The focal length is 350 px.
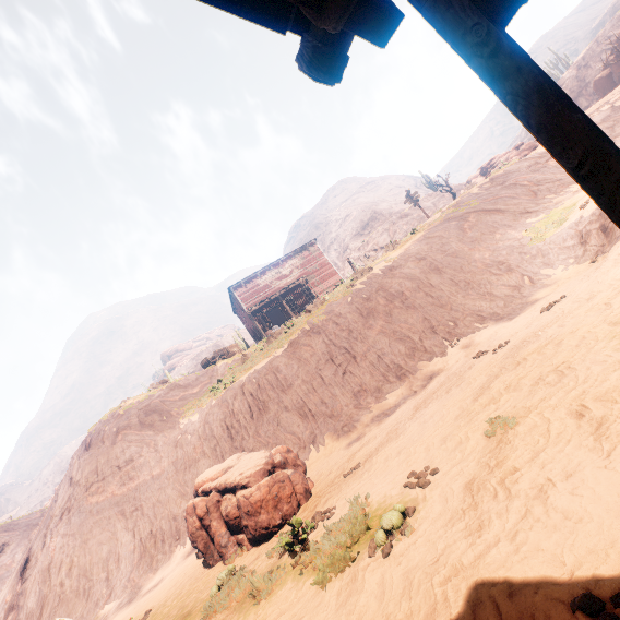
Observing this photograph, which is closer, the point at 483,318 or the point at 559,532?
the point at 559,532

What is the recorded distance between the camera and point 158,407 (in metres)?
20.5

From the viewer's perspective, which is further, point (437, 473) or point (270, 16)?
point (437, 473)

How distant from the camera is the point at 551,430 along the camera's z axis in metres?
4.26

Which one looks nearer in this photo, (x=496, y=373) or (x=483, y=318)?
(x=496, y=373)

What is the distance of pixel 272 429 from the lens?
1445 centimetres

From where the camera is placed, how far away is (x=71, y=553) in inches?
612

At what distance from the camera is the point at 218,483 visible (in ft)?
30.5

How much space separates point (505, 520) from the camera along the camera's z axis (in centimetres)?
342

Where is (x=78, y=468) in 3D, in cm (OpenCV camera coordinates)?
(-1222, 842, 1875)

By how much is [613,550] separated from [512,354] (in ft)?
21.6

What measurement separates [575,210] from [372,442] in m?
13.0

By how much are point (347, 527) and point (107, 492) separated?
617 inches

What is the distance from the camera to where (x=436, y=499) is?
4.66 m

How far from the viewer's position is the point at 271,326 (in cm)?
3255

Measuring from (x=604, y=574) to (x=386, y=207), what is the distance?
63938mm

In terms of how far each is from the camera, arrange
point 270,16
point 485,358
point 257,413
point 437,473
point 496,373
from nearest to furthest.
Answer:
1. point 270,16
2. point 437,473
3. point 496,373
4. point 485,358
5. point 257,413

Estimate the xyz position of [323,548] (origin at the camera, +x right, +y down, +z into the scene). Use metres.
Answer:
(0.22, 3.66, 5.29)

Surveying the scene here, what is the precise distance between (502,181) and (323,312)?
46.9 feet

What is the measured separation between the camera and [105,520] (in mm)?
15622

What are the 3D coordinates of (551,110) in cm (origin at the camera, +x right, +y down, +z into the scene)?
(98, -80, 139)

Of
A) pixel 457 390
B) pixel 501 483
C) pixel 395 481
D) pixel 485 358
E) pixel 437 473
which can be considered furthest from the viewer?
pixel 485 358

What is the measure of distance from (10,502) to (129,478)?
272 feet
